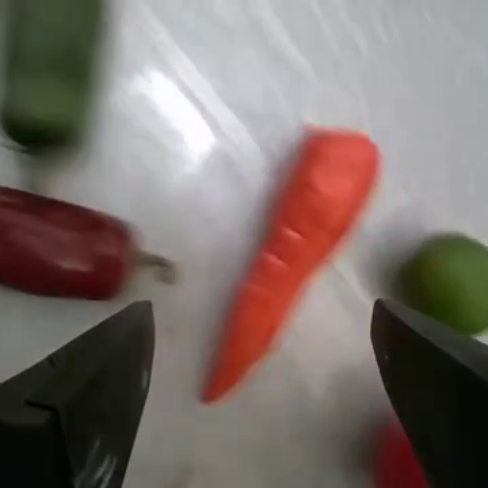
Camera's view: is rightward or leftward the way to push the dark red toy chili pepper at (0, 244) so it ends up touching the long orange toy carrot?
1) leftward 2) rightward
2
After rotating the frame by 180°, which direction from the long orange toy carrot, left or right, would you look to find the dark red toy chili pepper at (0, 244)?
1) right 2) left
1
